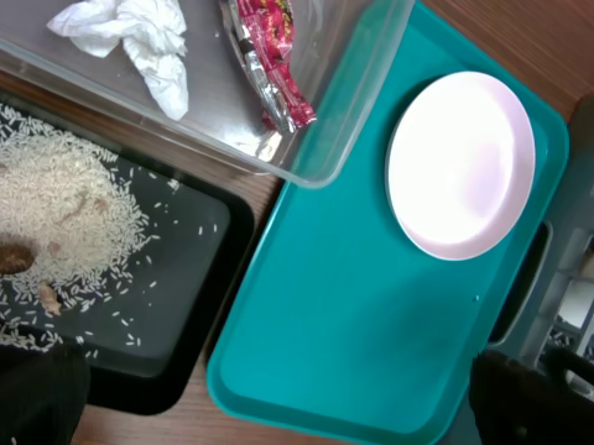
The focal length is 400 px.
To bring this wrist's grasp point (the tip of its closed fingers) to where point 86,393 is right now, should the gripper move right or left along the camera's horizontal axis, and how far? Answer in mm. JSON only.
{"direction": "left", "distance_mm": 47}

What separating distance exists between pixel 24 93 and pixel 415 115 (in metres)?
0.326

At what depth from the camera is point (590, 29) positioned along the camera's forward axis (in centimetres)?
47.8

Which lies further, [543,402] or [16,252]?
[16,252]

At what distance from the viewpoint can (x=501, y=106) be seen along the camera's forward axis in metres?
0.419

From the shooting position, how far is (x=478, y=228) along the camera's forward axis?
0.444 meters

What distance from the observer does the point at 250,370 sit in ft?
1.215

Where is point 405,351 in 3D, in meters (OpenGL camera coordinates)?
(0.116, -0.140, -0.438)

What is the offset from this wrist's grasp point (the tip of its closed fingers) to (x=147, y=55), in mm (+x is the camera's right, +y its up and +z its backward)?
(-97, 148, -173)

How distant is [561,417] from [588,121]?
521 mm

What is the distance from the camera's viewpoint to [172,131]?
0.312 m

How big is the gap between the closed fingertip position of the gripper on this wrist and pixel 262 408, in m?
0.316

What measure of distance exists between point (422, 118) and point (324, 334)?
0.232 metres

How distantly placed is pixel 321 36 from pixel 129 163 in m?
0.192

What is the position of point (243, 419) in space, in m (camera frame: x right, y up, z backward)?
(-0.051, -0.186, -0.376)

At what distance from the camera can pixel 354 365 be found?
1.362 ft

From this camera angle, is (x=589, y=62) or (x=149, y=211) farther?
(x=589, y=62)

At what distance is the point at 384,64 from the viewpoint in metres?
0.261

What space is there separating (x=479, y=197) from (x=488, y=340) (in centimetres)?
16.4

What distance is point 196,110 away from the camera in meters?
0.316

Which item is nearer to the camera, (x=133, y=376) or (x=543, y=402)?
(x=543, y=402)

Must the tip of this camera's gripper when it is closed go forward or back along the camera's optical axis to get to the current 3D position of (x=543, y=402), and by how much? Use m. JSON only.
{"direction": "back", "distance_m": 0.023}

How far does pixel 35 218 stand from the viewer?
0.281 meters

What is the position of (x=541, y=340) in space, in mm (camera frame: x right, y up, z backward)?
(252, -122, -421)

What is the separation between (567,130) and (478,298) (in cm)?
22.9

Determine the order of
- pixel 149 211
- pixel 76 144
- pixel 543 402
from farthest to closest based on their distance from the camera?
1. pixel 149 211
2. pixel 76 144
3. pixel 543 402

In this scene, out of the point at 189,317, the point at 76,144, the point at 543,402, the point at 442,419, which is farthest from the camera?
the point at 442,419
